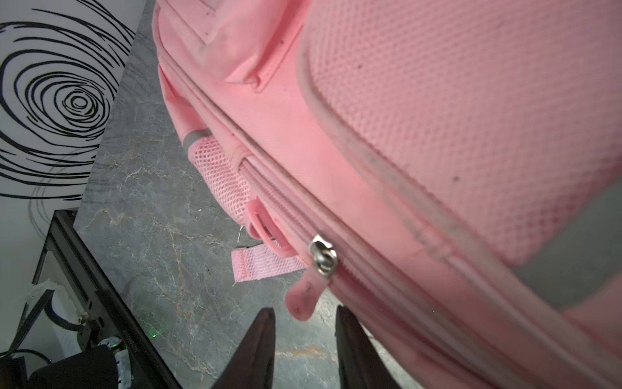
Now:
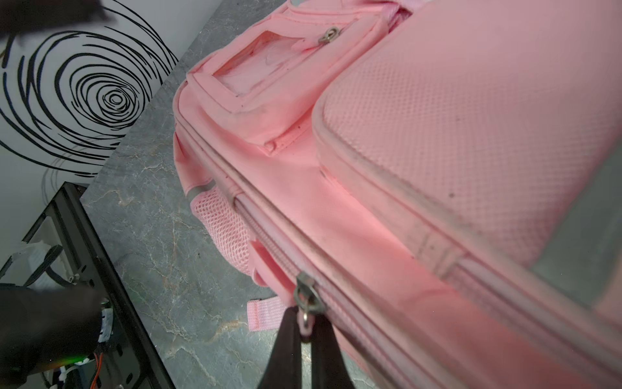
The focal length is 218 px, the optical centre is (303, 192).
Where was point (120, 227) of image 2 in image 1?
[117, 251]
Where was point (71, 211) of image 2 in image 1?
[68, 241]
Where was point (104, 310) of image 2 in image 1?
[117, 354]
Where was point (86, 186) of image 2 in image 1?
[76, 210]
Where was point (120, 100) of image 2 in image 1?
[84, 103]
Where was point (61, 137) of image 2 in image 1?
[32, 162]
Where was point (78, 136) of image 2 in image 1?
[51, 156]
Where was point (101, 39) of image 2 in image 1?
[36, 27]
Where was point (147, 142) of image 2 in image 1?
[123, 145]
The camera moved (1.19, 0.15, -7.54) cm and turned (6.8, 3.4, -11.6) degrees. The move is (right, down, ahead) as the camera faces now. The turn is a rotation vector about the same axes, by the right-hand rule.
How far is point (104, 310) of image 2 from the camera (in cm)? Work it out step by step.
Same point in image 1: (117, 354)
Lens distortion: small, but non-square pixels can throw off triangulation
Depth ≈ 27.5 cm
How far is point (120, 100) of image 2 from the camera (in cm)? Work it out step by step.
Same point in image 1: (84, 103)
Lens distortion: small
With the camera's turn undone = (84, 103) rotated by (-6.8, -3.4, 11.6) degrees = (90, 85)
Parallax in x = 90 − 120 = -30 px
Pixels from centre = 90 − 303 = -213 px
Depth = (focal length × move right − pixels from centre × move ahead) / parallax = (218 × 1.19 − (-213) × (-7.54)) / (-30) = (259.42 − 1606.02) / (-30) = -1346.6 / (-30) = 44.9 cm
